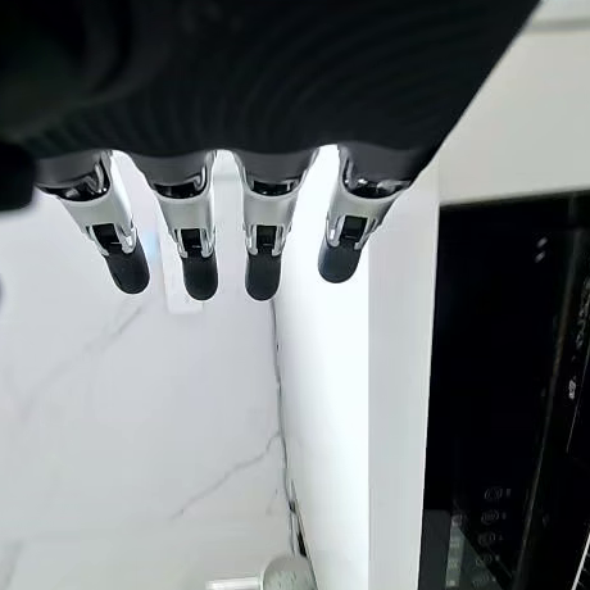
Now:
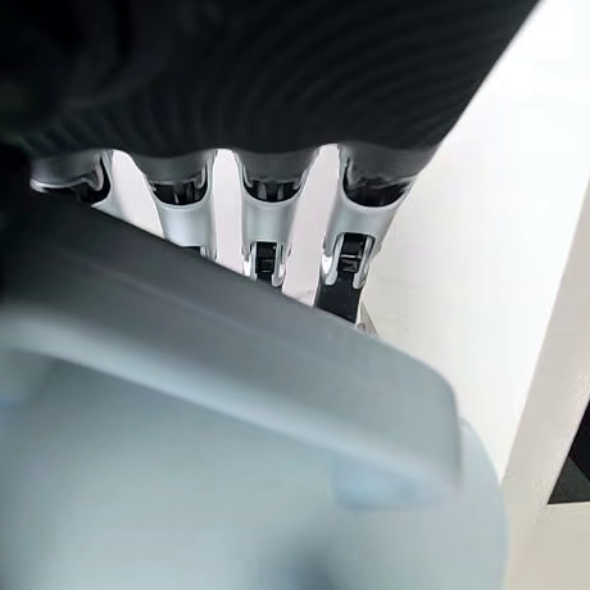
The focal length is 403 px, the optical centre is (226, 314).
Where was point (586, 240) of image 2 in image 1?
[397, 510]
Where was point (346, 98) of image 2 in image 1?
on the gripper
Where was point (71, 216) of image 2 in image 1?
moved
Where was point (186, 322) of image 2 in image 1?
out of view
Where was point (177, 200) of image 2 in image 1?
on the gripper
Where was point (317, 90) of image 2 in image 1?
on the gripper
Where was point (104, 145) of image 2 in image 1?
on the gripper
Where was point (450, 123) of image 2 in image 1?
on the gripper
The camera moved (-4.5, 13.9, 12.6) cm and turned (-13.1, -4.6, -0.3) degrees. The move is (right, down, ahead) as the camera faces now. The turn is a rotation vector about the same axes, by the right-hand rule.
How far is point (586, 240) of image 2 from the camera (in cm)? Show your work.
In image 1: (397, 510)
Lens distortion: small
With the camera's turn undone = (397, 510) rotated by (13.1, 4.6, 0.3) degrees = (420, 412)
Parallax in y = 412 - 240 = 172 px
Pixels from centre = 412 - 314 = 98 px
Depth = (focal length × move down - pixels from centre × move ahead) / parallax = (403 × 13.9 - 98 × 12.6) / 172 = (5601.7 - 1234.8) / 172 = 4366.9 / 172 = 25.4 cm
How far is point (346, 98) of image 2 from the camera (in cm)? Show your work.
In image 1: it moves with the camera, so can't triangulate
Depth by eye ≈ 6.2 cm
